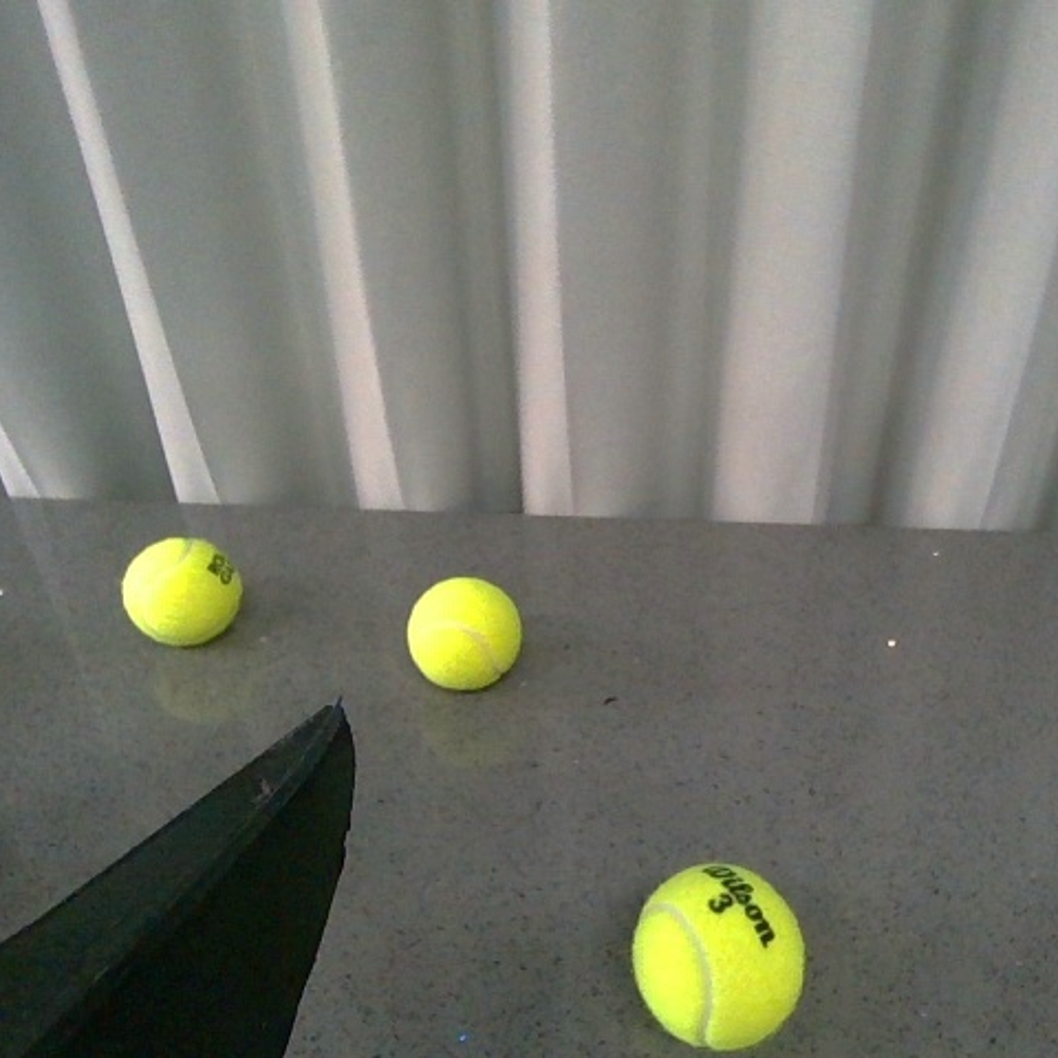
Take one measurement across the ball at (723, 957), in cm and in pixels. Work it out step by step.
True span ≈ 6.6 cm
Edges: (633, 957), (803, 957)
Apparent span = 803 - 633 = 170 px
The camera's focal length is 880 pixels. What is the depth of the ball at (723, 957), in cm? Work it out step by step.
Distance from the camera = focal length · true span / apparent span = 880 · 6.6 / 170 = 34.2 cm
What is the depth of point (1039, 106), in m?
0.56
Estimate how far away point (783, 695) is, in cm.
53.3
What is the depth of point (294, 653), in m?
0.56
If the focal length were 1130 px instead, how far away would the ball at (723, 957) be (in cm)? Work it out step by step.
Distance from the camera = focal length · true span / apparent span = 1130 · 6.6 / 170 = 43.9 cm
